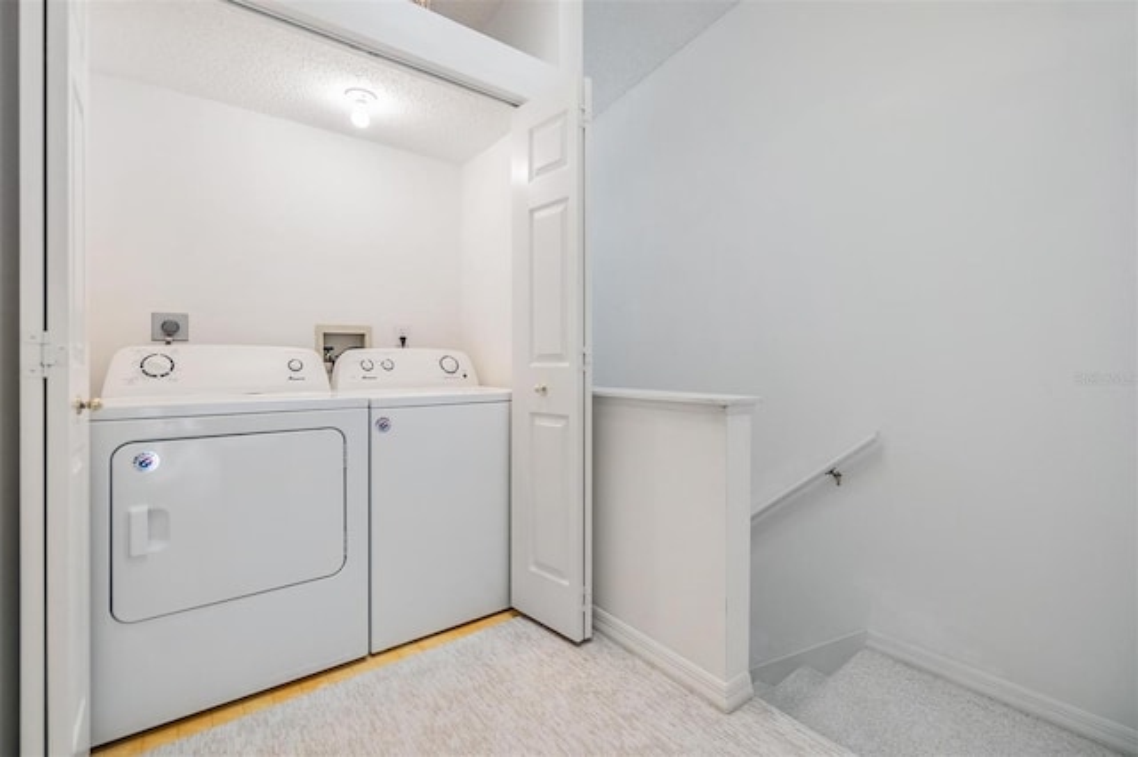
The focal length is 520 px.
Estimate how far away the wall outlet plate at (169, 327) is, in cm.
221.9
